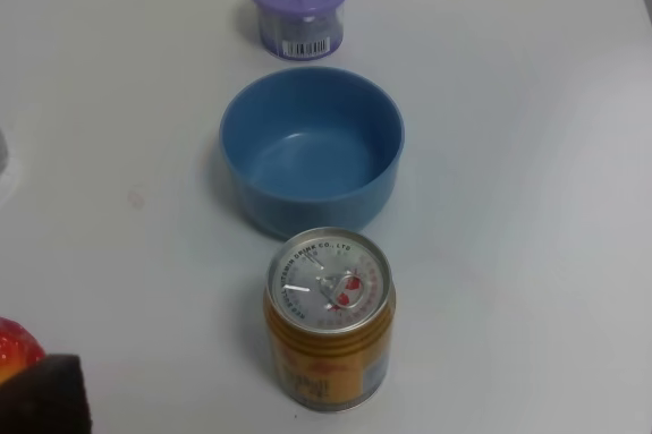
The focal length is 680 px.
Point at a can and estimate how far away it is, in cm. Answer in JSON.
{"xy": [329, 306], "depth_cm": 31.6}
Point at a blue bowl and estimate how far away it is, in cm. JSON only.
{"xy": [311, 136], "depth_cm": 49.1}
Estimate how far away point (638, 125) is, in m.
0.518
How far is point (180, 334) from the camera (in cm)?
40.3
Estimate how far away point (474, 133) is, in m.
0.509
